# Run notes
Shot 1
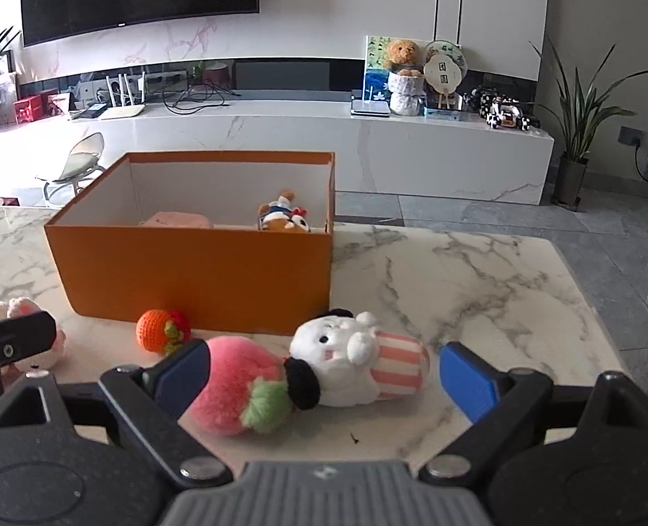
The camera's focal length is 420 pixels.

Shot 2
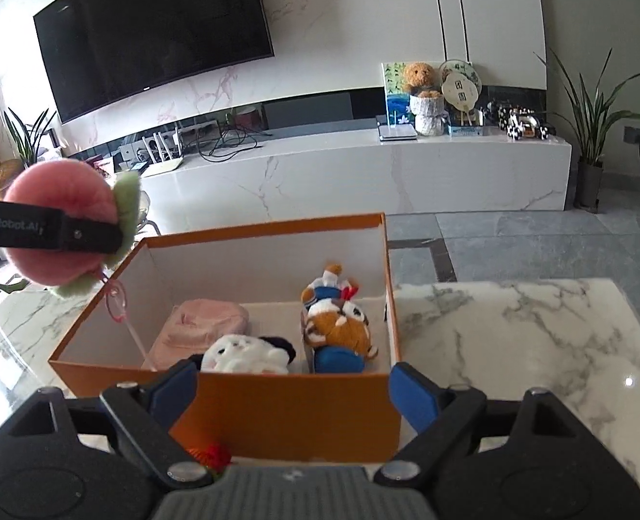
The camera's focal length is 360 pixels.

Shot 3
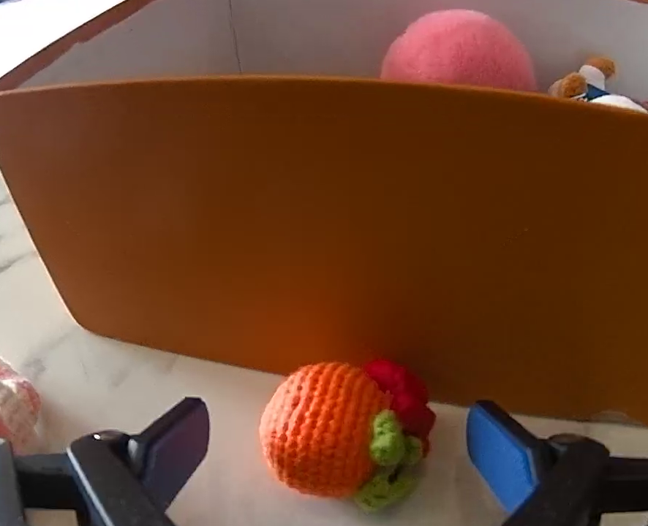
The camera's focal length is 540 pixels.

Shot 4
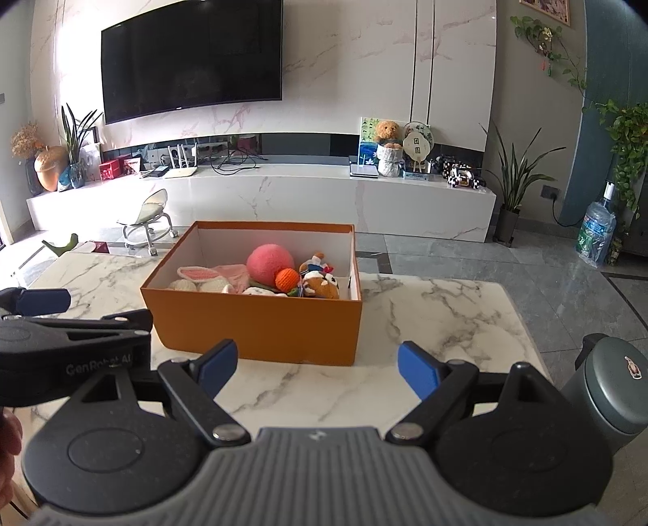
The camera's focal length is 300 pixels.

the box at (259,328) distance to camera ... 38 centimetres
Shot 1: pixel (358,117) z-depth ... 149 centimetres
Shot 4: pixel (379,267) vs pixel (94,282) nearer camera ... Pixel (94,282)
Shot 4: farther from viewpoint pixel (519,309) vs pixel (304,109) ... Pixel (304,109)
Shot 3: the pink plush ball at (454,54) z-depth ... 25 centimetres
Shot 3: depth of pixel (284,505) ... 17 centimetres
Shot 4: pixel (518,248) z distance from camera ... 156 centimetres
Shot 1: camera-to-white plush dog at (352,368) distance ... 31 centimetres
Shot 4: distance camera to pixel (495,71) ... 126 centimetres
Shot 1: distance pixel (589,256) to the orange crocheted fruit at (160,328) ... 146 centimetres
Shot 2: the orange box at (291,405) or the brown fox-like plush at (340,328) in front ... The orange box
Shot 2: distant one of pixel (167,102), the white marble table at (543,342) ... Pixel (167,102)
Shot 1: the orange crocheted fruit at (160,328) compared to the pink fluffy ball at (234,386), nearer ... The pink fluffy ball
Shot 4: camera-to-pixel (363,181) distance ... 148 centimetres
